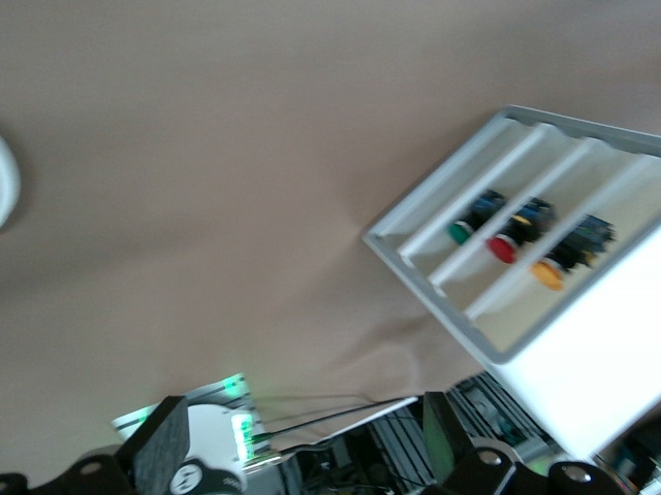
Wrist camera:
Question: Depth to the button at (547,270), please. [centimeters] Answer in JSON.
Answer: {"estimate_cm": 39.1}

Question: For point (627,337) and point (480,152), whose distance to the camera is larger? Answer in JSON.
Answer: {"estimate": "point (480,152)"}

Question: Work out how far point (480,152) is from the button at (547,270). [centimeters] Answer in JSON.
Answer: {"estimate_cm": 23.0}

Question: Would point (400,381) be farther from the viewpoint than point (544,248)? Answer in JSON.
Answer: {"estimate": true}

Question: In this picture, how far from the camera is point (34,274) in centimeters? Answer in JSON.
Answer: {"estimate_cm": 44.9}

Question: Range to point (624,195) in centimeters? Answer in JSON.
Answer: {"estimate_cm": 40.1}

